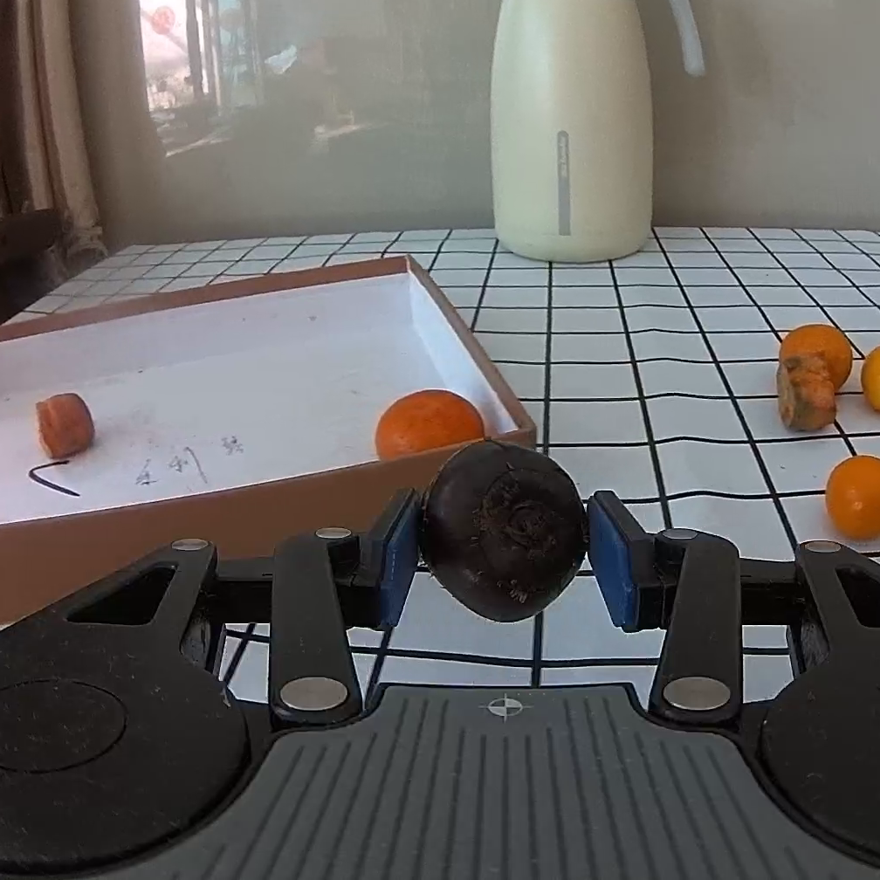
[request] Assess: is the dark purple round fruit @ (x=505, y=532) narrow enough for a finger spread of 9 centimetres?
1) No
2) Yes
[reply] 2
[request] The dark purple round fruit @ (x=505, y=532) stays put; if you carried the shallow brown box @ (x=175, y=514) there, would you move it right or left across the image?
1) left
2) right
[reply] 2
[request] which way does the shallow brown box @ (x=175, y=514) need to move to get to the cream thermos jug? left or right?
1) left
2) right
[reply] 2
